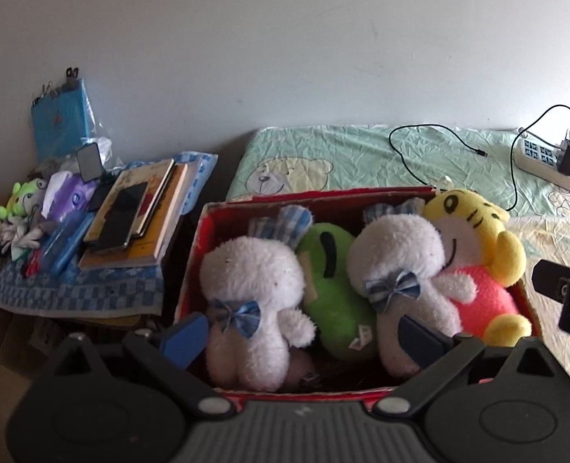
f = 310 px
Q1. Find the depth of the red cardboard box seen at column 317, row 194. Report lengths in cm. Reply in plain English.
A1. Depth: 29.3 centimetres.

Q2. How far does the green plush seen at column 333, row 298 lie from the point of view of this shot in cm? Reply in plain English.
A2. Close to 23.3 centimetres.

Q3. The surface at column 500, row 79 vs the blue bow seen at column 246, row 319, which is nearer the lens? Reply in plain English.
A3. Going with the blue bow seen at column 246, row 319.

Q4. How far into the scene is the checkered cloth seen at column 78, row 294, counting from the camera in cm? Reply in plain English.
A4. The checkered cloth seen at column 78, row 294 sits about 42.5 centimetres away.

